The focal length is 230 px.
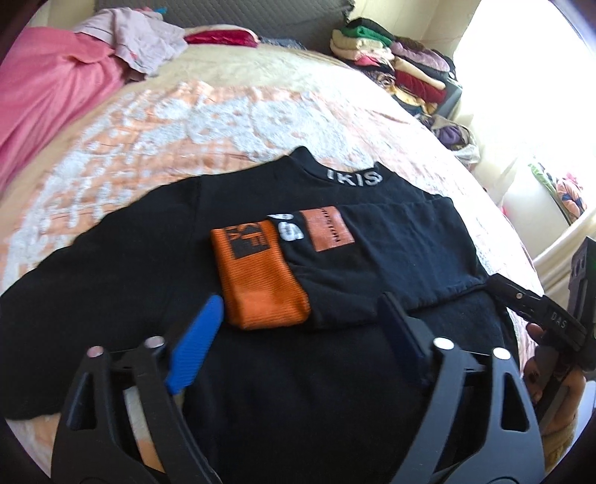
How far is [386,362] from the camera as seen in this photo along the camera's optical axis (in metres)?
0.146

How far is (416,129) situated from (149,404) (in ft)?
2.657

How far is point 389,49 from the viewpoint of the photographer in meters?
1.144

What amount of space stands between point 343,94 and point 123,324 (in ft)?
2.520

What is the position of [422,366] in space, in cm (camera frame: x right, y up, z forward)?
(4.3, -4.4, 6.1)

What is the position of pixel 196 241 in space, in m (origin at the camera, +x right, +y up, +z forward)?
(-0.079, -0.003, 0.167)

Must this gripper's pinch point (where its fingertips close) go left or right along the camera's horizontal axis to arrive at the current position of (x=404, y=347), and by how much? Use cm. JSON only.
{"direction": "right", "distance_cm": 4.2}

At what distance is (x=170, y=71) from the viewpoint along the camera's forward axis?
0.475m

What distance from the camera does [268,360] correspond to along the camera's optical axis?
132 mm

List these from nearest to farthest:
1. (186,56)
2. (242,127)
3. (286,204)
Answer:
(286,204) < (242,127) < (186,56)

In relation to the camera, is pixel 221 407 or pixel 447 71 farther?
pixel 447 71

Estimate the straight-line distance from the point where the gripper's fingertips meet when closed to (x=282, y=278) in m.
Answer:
0.037

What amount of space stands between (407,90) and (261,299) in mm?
1816

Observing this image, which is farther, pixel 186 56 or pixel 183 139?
pixel 186 56

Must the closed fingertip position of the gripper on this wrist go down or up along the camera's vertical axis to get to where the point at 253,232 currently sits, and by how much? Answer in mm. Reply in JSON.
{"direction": "up", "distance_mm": 38}

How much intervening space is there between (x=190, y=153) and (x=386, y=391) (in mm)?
312

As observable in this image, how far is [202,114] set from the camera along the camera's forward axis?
31.6cm

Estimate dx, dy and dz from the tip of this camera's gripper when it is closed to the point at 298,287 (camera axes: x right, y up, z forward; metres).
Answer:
(0.001, -0.001, 0.030)

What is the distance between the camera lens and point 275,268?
0.170 meters

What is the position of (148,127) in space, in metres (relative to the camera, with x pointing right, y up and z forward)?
(-0.227, 0.167, 0.266)

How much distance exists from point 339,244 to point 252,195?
9.3 centimetres

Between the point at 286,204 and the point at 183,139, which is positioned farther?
the point at 183,139

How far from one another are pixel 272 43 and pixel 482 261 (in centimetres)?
173.4

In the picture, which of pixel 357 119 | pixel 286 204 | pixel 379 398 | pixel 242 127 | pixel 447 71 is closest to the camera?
pixel 379 398

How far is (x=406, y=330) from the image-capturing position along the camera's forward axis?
7.8cm

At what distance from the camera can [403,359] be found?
2.88 inches

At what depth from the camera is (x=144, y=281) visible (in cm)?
13.5
